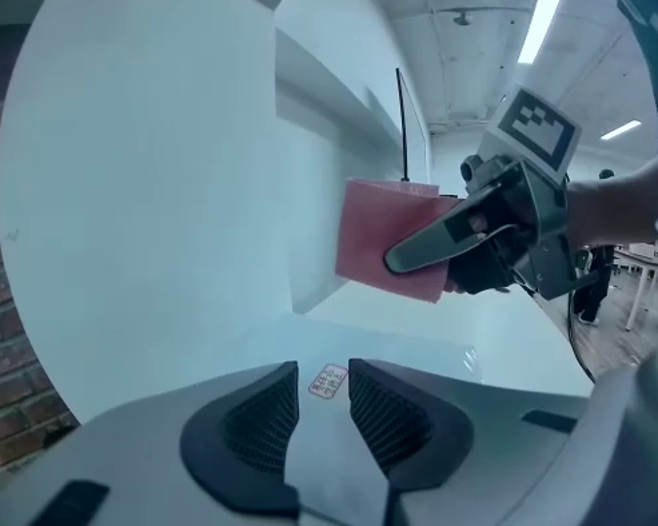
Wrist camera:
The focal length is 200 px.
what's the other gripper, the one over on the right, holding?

a pink, soft-looking square piece

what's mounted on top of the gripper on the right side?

a white block with a black-and-white square marker

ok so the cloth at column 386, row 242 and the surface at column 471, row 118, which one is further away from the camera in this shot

The surface at column 471, row 118.

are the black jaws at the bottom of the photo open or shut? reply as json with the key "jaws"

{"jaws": "open"}

